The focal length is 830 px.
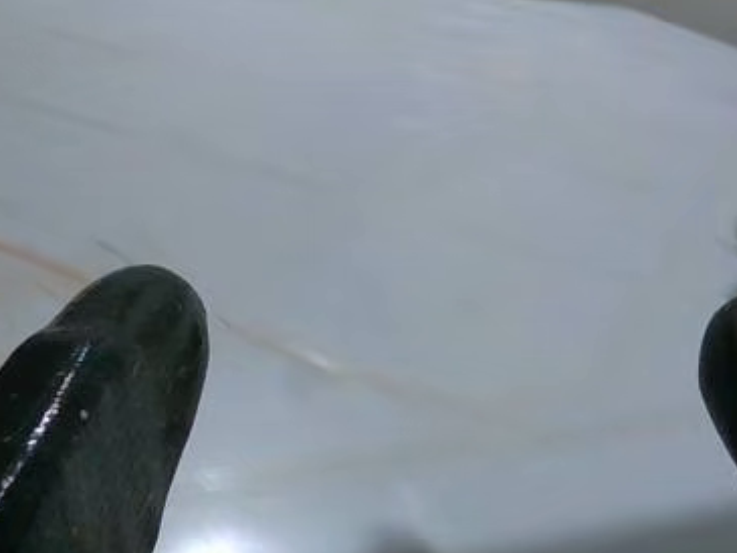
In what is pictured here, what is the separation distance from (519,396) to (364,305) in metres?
0.061

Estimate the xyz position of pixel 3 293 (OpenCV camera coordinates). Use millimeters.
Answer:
(-110, 5, 249)

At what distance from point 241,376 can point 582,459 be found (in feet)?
0.314

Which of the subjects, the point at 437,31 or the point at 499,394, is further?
the point at 437,31

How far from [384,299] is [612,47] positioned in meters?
0.584

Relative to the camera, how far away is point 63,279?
26.1cm

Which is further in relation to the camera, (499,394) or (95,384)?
(499,394)

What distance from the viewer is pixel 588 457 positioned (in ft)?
0.722

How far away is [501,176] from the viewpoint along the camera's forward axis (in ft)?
1.291

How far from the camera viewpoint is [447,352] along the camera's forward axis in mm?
253

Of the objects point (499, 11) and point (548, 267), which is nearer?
point (548, 267)

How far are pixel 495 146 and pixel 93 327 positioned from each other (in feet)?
1.216

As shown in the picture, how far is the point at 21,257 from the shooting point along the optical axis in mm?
268

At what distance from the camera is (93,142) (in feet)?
1.186

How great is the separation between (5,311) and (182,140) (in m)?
0.156

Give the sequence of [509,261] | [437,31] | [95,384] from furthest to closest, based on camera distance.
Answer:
[437,31]
[509,261]
[95,384]

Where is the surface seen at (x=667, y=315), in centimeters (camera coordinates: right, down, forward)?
(10.8, 1.4, 29.3)

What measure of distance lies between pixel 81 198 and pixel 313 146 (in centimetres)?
12.1

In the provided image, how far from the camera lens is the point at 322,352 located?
24.4 cm

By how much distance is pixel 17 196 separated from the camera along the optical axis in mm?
305

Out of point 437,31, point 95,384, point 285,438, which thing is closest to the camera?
point 95,384

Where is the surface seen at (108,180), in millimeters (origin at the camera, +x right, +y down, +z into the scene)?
(-104, -38, 328)

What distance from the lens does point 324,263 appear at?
293mm
